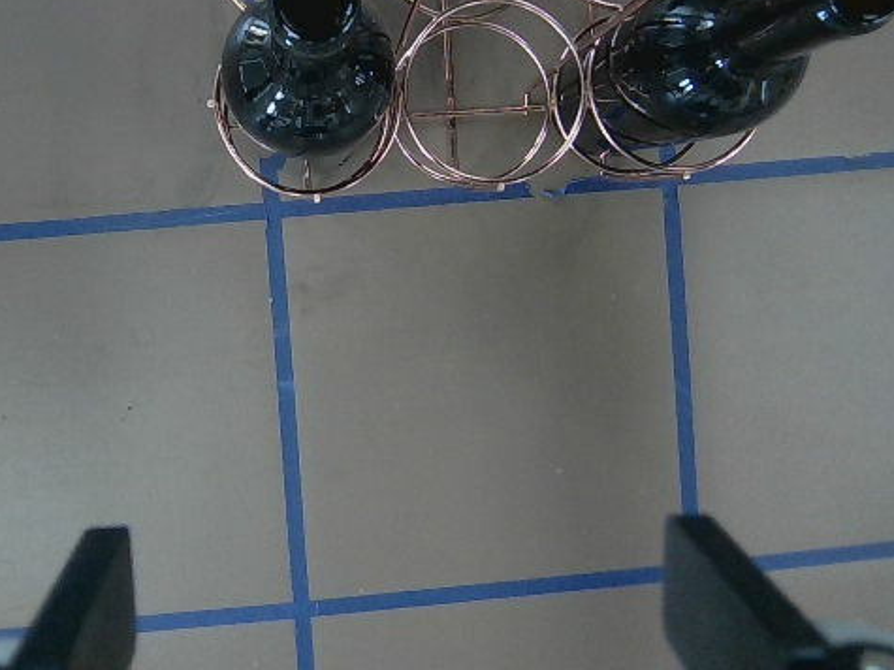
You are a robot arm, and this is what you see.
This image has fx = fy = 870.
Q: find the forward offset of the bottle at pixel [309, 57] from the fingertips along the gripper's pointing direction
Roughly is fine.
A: 12 centimeters in the pointing direction.
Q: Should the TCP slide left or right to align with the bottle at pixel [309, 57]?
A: Left, I think.
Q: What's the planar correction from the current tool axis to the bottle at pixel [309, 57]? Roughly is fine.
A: You'd move 2 centimeters to the left and 10 centimeters up.
